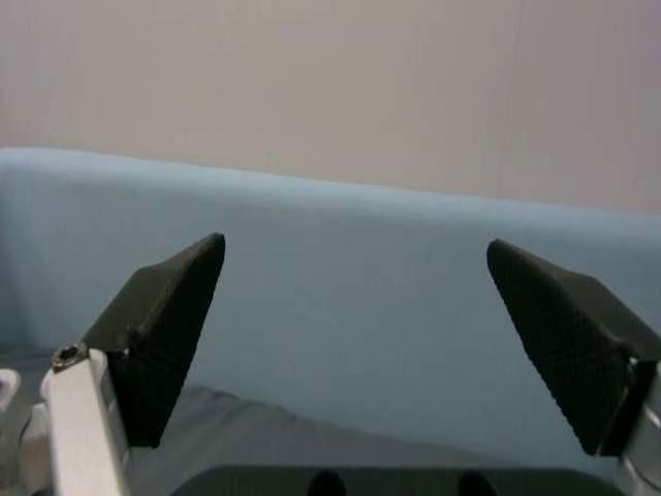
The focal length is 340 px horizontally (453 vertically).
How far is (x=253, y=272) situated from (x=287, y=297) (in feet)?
0.277

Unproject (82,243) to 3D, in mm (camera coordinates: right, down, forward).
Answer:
(-585, -13, 795)

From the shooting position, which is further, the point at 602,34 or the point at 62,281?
the point at 62,281

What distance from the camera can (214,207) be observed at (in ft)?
2.338

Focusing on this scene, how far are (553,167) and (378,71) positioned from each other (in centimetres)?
36.4

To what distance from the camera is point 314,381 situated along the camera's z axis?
724mm

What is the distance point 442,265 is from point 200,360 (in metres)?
0.555

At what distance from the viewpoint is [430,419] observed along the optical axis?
2.247 feet

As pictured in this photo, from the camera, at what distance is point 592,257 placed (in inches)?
23.58

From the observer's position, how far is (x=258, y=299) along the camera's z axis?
72.0 centimetres

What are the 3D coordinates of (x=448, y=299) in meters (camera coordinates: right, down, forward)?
(0.237, 0.071, 0.643)

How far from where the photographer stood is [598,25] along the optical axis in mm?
592

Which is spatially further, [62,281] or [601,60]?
[62,281]

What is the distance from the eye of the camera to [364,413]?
2.341 feet

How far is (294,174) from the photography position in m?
0.720

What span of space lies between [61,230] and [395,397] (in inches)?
32.70

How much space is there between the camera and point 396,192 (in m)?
0.652

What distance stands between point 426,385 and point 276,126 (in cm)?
51.1

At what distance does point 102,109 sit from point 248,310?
1.658 feet

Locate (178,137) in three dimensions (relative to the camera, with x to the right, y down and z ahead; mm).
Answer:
(-336, -191, 757)
